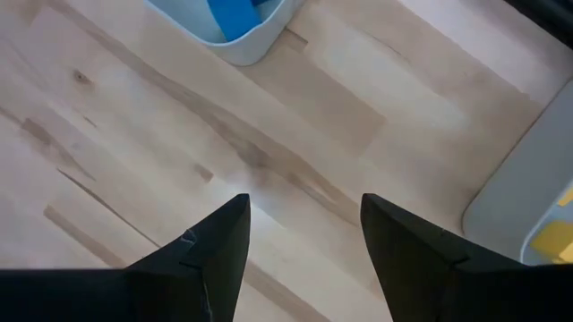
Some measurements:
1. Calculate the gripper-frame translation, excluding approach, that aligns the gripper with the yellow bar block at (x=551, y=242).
right by 21.0 centimetres, then down by 9.2 centimetres
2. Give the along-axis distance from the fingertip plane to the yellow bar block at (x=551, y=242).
about 10.3 centimetres
